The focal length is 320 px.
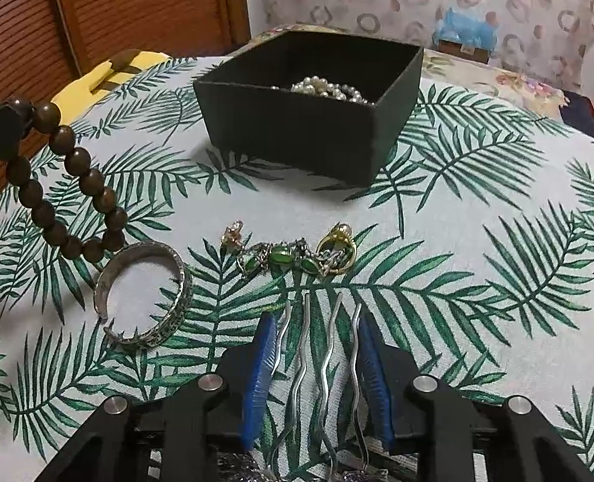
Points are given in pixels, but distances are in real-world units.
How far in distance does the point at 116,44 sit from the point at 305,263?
1.030 m

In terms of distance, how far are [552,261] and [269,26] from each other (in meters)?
2.436

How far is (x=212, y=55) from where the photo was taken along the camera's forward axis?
115.8 cm

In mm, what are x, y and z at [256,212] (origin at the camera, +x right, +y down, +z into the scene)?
(-24, -17, 185)

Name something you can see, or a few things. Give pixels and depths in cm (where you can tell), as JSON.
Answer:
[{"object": "wooden bead bracelet", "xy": [65, 184]}, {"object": "tablecloth", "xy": [499, 309], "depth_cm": 13.0}]

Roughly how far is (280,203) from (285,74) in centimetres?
15.6

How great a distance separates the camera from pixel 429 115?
0.773 ft

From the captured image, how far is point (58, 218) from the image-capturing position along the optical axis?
8.14 inches

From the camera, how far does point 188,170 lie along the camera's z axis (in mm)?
218

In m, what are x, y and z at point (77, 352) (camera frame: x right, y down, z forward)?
(-0.122, 0.060, 0.137)

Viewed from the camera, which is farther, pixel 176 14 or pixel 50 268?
pixel 176 14

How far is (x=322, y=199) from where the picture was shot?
7.31 inches

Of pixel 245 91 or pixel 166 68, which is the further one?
pixel 166 68

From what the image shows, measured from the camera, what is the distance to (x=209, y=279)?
0.159 meters

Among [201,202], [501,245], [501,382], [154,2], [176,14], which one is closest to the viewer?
[501,382]

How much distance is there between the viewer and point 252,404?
0.073m

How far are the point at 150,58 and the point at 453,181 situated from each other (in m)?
0.758

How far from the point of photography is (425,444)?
2.29 inches
